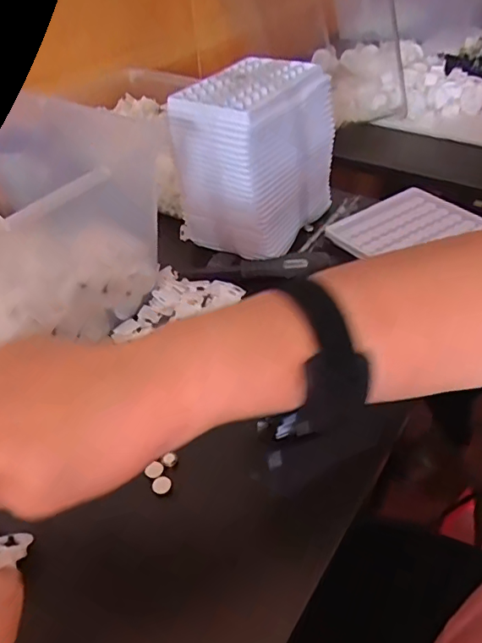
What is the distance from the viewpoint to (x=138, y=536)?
1.165 ft

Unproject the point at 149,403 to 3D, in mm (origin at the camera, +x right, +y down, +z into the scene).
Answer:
(-37, 33, 205)

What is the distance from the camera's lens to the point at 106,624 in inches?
12.88

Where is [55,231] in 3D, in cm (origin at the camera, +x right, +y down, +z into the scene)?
(-14.4, -7.0, 39.3)

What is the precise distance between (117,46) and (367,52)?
37.0cm

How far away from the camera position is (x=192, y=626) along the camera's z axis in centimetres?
33.0

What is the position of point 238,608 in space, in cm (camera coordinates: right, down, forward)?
(-0.2, 18.7, 33.0)

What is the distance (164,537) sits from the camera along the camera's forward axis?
1.166 ft

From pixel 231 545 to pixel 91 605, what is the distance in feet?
0.321

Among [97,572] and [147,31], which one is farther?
[147,31]

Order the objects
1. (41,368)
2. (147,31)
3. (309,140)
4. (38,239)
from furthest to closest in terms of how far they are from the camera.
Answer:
(147,31)
(309,140)
(38,239)
(41,368)

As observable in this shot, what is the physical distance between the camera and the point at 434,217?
0.507 metres

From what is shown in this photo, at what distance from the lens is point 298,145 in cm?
43.8

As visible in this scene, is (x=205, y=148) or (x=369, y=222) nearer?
(x=205, y=148)

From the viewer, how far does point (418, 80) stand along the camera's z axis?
2.207 feet

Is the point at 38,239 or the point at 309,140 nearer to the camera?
the point at 38,239

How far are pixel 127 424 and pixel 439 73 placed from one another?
69.2 centimetres

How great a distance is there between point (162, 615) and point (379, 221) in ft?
1.268

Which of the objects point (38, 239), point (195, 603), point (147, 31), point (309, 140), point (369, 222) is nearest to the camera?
point (195, 603)

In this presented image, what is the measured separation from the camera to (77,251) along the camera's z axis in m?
0.392

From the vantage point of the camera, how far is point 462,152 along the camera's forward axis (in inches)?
25.76

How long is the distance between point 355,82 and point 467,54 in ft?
1.227

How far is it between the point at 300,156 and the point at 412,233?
0.133 metres
